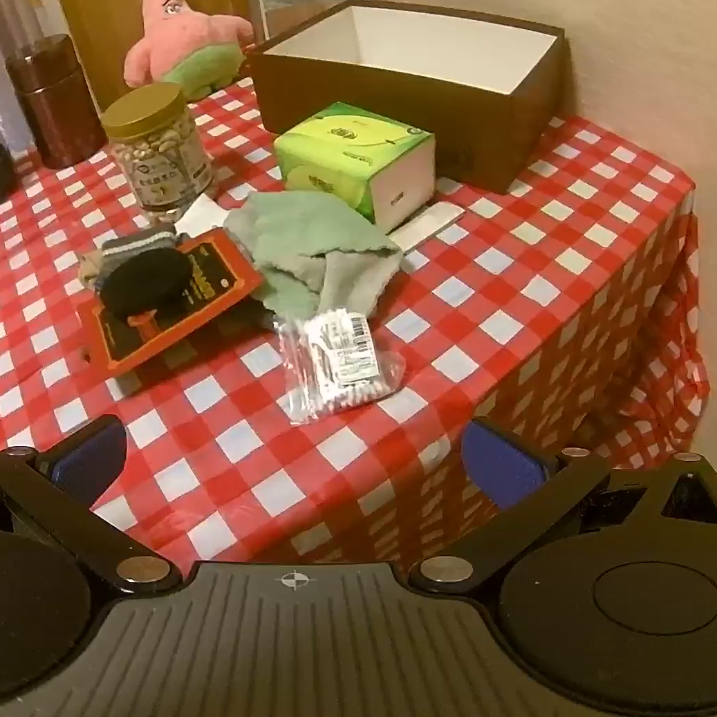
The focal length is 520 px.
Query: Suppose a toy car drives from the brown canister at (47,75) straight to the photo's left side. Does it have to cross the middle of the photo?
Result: No
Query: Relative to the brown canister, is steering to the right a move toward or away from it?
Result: Away from
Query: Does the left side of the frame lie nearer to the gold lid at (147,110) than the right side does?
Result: Yes
